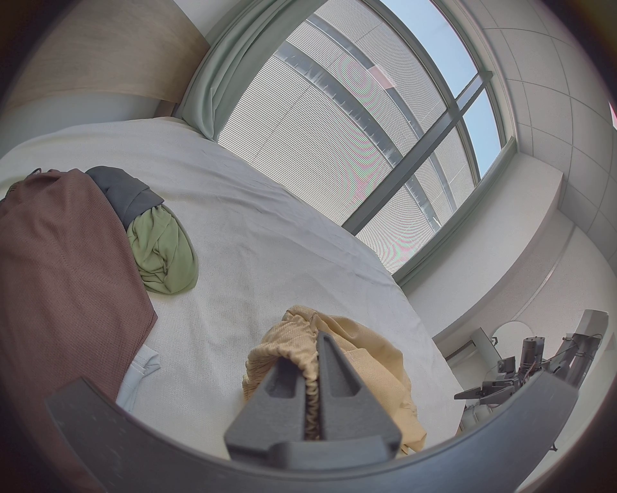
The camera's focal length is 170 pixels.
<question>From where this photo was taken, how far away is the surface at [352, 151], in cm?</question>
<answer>115.7 cm or so.</answer>
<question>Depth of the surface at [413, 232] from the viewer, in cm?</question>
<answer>It's about 165.7 cm away.</answer>
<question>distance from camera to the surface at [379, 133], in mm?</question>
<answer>The depth is 1101 mm.</answer>
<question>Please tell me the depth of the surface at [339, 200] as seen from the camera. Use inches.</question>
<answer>55.3 in or so.</answer>
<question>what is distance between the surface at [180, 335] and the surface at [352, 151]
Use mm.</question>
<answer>I'd say 1401 mm.</answer>
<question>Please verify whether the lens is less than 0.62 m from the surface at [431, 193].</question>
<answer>No</answer>
